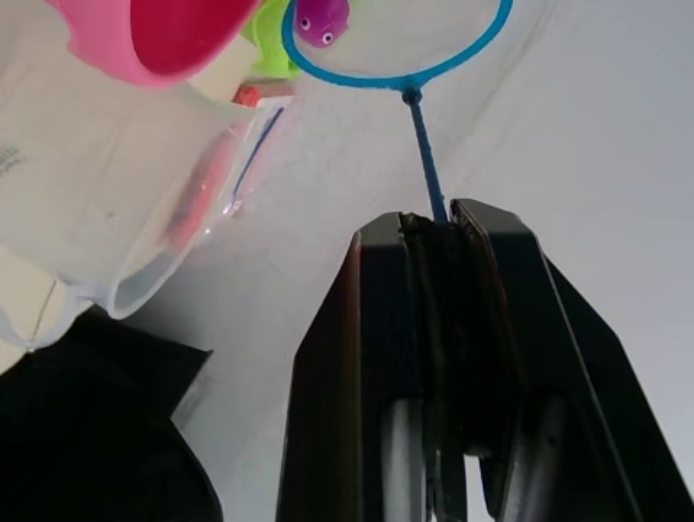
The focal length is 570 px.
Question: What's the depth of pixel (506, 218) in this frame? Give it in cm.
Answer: Around 7.7 cm.

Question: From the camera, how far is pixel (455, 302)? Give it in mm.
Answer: Around 70 mm.

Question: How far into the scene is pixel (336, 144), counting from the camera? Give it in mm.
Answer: Around 729 mm.

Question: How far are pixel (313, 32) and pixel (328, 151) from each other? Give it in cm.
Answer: Around 55.8 cm.

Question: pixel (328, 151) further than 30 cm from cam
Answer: Yes.

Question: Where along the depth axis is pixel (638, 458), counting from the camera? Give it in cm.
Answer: Around 6.4 cm.

